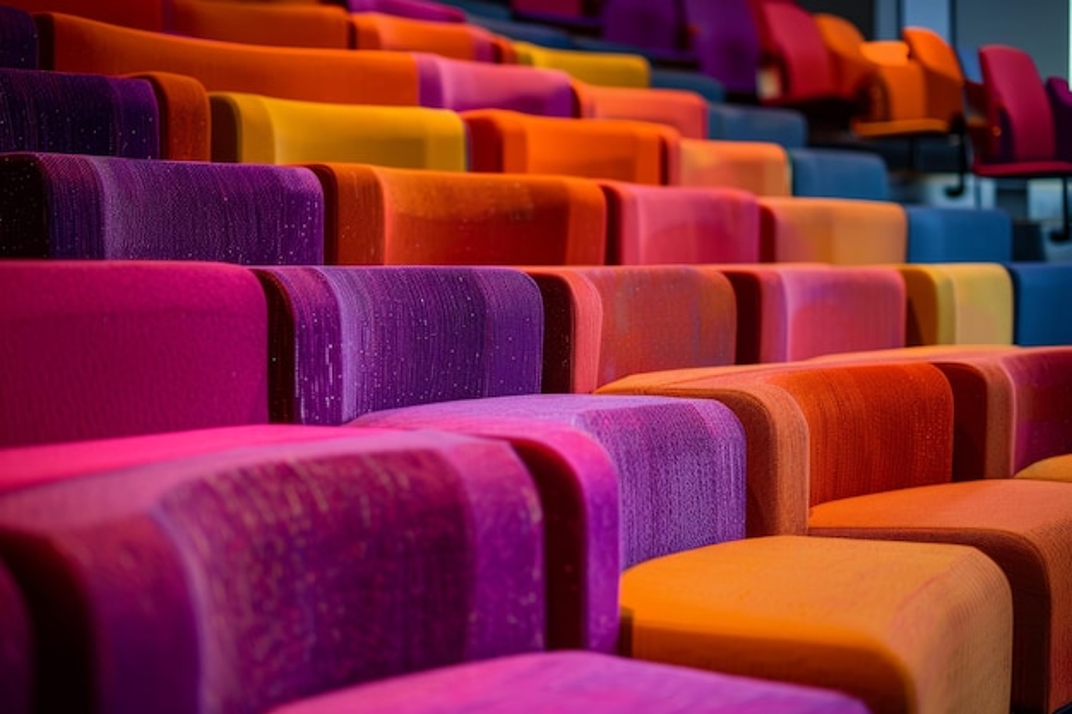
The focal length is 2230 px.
(1) what depth is the padded cushion at [459, 216] at
Solution: roughly 4.58 m
(2) If I'm looking through this camera, how far away is the surface at [834, 493]?
Solution: roughly 4.50 m
(3) Distance of the surface at [749, 528] from the lens?
Solution: roughly 4.13 m
(4) Range to the surface at [363, 136]?
Solution: roughly 4.83 m
(5) I want to know how far the surface at [992, 473] is from the camera.
Solution: roughly 4.76 m
(6) Say how far the padded cushion at [459, 216] is from the surface at [992, 473].
Solution: roughly 1.26 m
